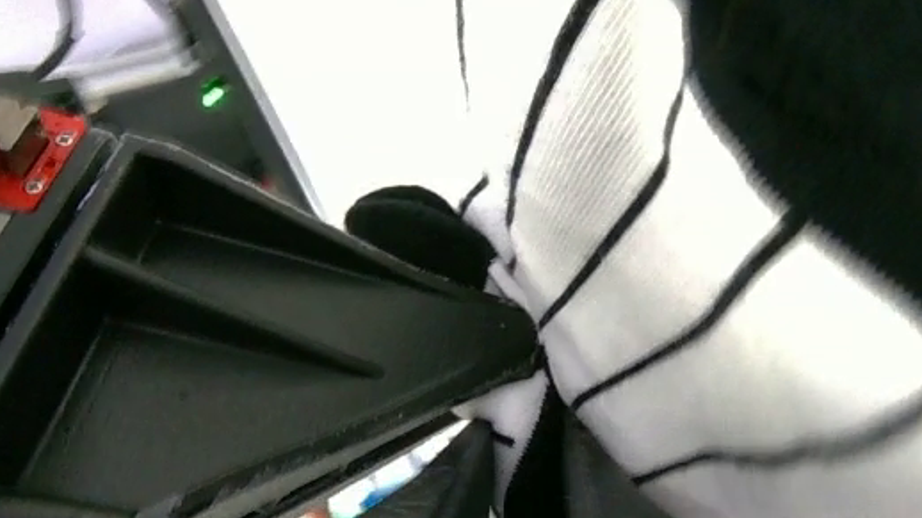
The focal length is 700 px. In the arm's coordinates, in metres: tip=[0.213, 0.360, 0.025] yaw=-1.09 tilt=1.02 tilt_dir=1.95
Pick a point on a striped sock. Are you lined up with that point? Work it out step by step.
Striped sock: at (735, 331)
Going straight down, the gripper lands at: (529, 432)
Gap right in the image ~ 0.038 m
Gap up in the image ~ 0.055 m
Image right, in the arm's axes = (cos(yaw), sin(yaw)) = (cos(-1.09), sin(-1.09)) = (0.462, -0.887)
Image up, in the arm's axes = (-sin(yaw), cos(yaw)) = (0.887, 0.462)
Move = gap right * image right + gap up * image up = 0.038 * (0.462, -0.887) + 0.055 * (0.887, 0.462) = (0.066, -0.008) m
Target = tip + move = (0.213, 0.360) + (0.066, -0.008) = (0.279, 0.352) m
Length of the move = sqrt(0.066**2 + (-0.008)**2) = 0.066 m
Lined up (within 0.02 m)? 0.066 >= 0.02, so no
